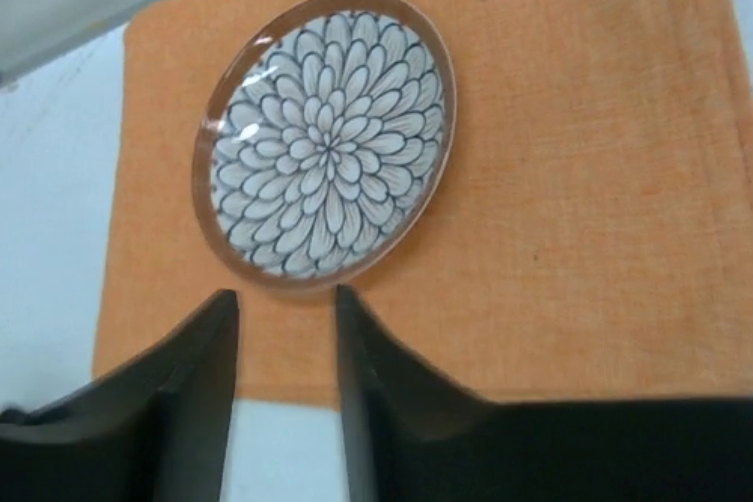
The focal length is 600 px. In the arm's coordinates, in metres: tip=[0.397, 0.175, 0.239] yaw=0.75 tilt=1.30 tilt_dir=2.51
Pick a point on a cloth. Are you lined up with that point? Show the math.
Cloth: at (594, 252)
Going straight down, the gripper lands at: (521, 373)
Error right in the picture ≈ 0.043 m
Error up in the picture ≈ 0.056 m
Picture right, in the arm's axes = (cos(yaw), sin(yaw)) = (cos(0.75), sin(0.75)) = (0.732, 0.682)
Picture up, in the arm's axes = (-sin(yaw), cos(yaw)) = (-0.682, 0.732)
Move = error right × picture right + error up × picture up = 0.043 × (0.732, 0.682) + 0.056 × (-0.682, 0.732) = (-0.007, 0.070) m
New position = tip + move = (0.397, 0.175) + (-0.007, 0.070) = (0.390, 0.245) m
Distance to move = √((-0.007)² + 0.070²) = 0.070 m
Lined up (within 0.02 m)? 0.070 ≥ 0.02, so no
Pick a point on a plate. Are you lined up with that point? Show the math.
Plate: at (326, 134)
Going straight down, the gripper lands at: (521, 373)
Error right in the picture ≈ -0.109 m
Error up in the picture ≈ 0.169 m
Picture right, in the arm's axes = (cos(yaw), sin(yaw)) = (cos(0.75), sin(0.75)) = (0.732, 0.682)
Picture up, in the arm's axes = (-sin(yaw), cos(yaw)) = (-0.682, 0.732)
Move = error right × picture right + error up × picture up = -0.109 × (0.732, 0.682) + 0.169 × (-0.682, 0.732) = (-0.195, 0.049) m
New position = tip + move = (0.397, 0.175) + (-0.195, 0.049) = (0.202, 0.224) m
Distance to move = √((-0.195)² + 0.049²) = 0.201 m
Lined up (within 0.02 m)? 0.201 ≥ 0.02, so no
